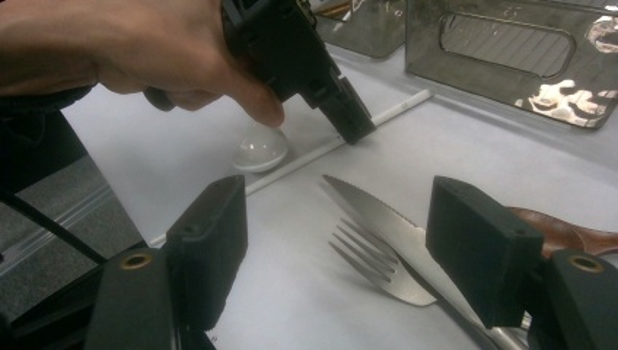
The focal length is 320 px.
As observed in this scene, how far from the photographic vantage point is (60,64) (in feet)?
0.534

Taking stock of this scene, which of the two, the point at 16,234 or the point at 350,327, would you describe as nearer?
the point at 350,327

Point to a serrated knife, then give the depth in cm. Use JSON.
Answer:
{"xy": [379, 212], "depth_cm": 19.2}

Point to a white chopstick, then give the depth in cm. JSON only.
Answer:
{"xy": [397, 110], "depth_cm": 25.8}

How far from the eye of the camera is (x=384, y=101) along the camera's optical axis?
27.0 cm

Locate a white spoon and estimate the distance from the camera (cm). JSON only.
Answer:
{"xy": [258, 155], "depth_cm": 24.0}

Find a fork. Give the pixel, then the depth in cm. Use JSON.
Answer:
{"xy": [372, 263], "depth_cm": 17.8}

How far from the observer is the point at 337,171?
0.229 meters

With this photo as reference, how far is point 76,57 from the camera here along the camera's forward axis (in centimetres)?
16.2

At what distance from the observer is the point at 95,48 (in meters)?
0.160

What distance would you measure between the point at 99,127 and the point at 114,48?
198 millimetres

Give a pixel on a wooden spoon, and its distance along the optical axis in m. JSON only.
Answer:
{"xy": [561, 228], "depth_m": 0.158}

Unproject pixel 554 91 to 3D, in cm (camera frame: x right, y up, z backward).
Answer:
(16.1, 5.5, -20.6)

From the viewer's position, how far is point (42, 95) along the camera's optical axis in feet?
0.577

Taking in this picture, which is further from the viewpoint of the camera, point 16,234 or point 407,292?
point 16,234

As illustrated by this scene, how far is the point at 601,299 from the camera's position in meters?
0.055

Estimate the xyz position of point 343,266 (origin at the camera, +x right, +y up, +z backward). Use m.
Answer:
(0.020, -0.053, -0.183)

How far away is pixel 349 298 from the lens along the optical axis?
17.0 cm

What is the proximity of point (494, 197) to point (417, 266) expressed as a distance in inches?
2.80

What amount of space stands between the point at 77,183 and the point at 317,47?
1.443 m

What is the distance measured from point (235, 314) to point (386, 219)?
0.334ft

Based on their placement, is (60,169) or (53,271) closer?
(53,271)
